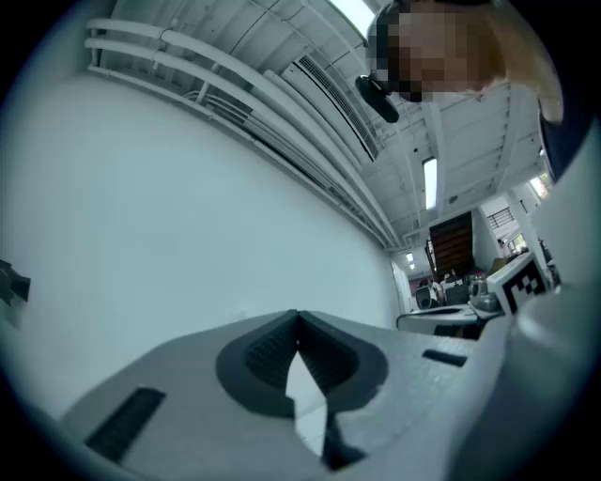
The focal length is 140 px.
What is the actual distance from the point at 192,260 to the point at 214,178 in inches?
20.77

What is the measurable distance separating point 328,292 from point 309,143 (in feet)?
4.442

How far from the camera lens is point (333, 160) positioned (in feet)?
4.411

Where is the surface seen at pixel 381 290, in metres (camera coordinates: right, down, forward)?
(1.504, 0.931, 2.358)

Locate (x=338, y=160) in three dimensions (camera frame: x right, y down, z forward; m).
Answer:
(0.375, -0.811, 1.282)

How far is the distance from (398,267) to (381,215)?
327.8cm

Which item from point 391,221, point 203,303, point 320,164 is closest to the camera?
point 203,303

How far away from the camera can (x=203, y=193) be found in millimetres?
689

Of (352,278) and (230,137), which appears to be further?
(352,278)

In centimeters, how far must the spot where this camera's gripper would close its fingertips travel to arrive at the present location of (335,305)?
126.2

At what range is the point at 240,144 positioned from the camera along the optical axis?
1027 millimetres

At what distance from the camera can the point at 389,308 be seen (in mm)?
2437

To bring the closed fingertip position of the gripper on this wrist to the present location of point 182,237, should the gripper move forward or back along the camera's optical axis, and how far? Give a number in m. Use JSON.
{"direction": "forward", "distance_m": 0.440}

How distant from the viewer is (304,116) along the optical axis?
3.082 feet

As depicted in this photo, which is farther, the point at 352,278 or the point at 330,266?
the point at 352,278

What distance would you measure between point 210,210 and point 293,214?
2.234ft

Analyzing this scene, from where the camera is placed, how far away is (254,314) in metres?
0.682

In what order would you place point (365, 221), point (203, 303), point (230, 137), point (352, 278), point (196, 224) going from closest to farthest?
point (203, 303) → point (196, 224) → point (230, 137) → point (352, 278) → point (365, 221)

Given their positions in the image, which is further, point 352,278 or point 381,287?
point 381,287

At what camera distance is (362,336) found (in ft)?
0.198

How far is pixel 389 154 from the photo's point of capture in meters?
1.549

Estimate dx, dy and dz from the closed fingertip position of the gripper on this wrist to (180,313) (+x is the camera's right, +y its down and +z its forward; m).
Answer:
(-0.507, 0.248, 0.335)

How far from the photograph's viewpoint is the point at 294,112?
89.9 cm

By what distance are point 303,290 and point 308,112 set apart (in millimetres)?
1445

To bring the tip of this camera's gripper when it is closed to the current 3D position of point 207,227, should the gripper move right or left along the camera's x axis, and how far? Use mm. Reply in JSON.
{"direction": "left", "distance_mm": 494}

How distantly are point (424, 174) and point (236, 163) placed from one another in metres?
2.160

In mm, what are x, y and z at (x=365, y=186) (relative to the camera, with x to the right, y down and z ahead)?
(803, -678, 1607)
